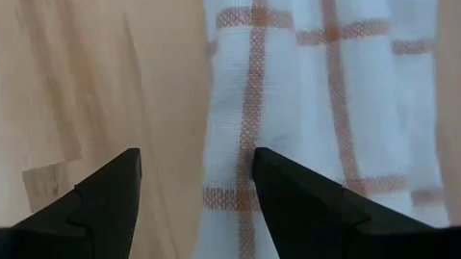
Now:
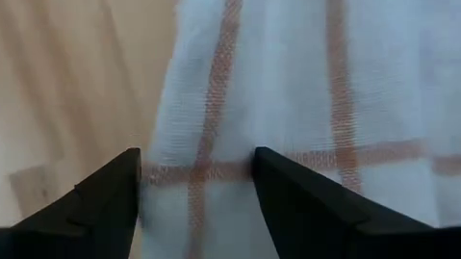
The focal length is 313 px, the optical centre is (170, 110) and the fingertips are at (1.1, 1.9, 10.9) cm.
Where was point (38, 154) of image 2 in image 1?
[54, 154]
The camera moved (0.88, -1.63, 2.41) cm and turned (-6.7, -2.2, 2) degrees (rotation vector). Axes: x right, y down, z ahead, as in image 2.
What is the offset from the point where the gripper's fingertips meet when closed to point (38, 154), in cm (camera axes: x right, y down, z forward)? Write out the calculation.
Same point in image 1: (54, 154)
Lens distortion: small
Corrected for the turn = (54, 154) rotated by (6.7, 2.2, -2) degrees = (70, 120)
Shift in y = 120 - 154 = -34 px
Pixels from centre = 120 - 110 = 10 px
Depth = (focal length * move down - pixels from centre * move ahead) / shift = (313 * (-1.63) - 10 * 2.41) / (-34) = (-510.19 - 24.1) / (-34) = -534.29 / (-34) = 15.7 cm
Right of the camera = (x - centre x) * depth / focal length = (38 - 170) * 15.7 / 313 = -6.6 cm
Down from the camera = (y - centre y) * depth / focal length = (154 - 110) * 15.7 / 313 = 2.2 cm
Offset = (right, down, depth) - fingertips = (-6.6, 2.2, 15.7) - (1.1, 1.9, 10.9) = (-7.7, 0.3, 4.8) cm
Between the fingers? no
